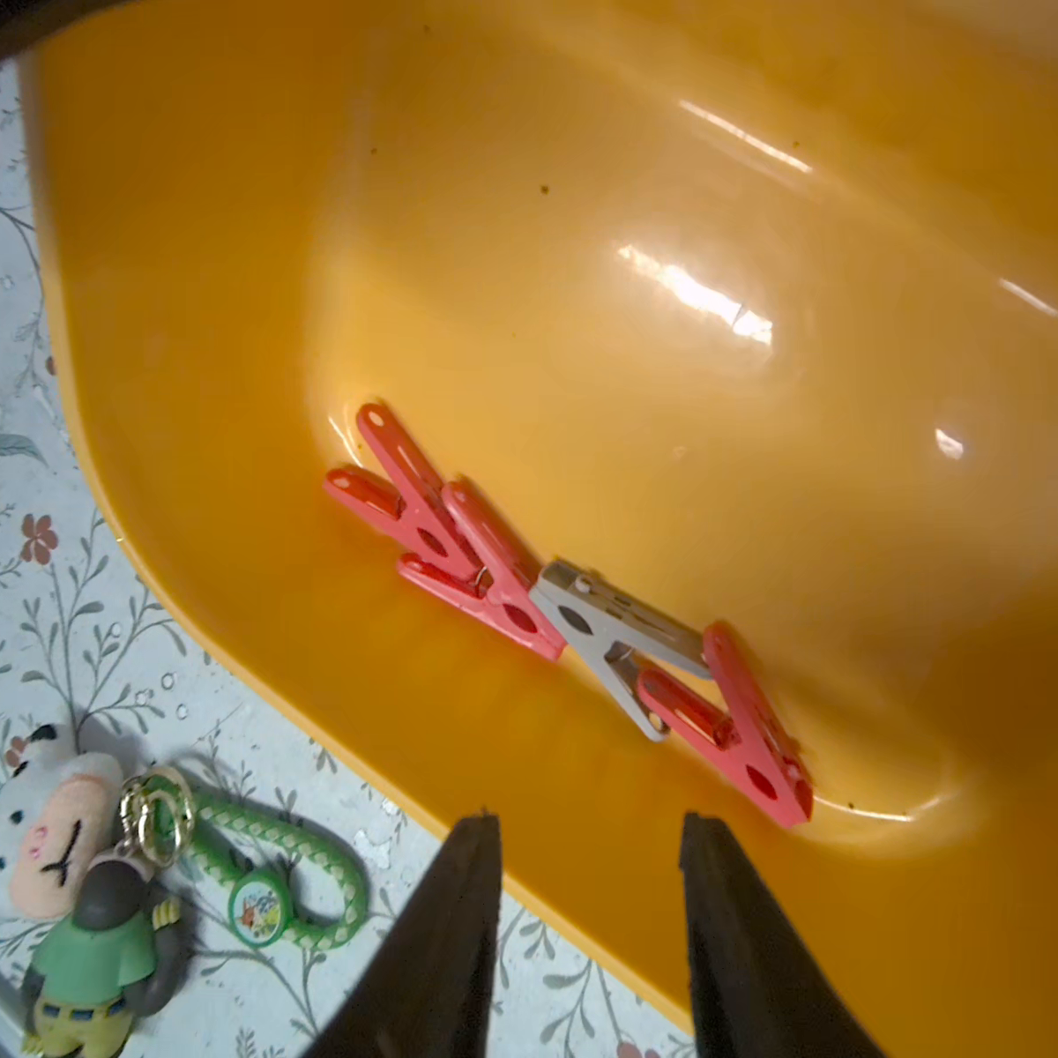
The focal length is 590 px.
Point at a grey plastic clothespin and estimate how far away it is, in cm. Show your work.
Location: (609, 626)
Opposite edges: (589, 666), (653, 608)
Span in the image = √((653 - 589)² + (666 - 608)²) = 86 px
Physical span ≈ 2.4 cm
Depth = focal length × physical span / span in the image = 590 × 2.4 / 86 = 16.5 cm
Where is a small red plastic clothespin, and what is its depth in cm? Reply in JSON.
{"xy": [404, 509], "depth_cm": 18.0}
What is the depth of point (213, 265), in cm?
14.3
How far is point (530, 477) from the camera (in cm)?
16.5
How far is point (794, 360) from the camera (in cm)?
13.4
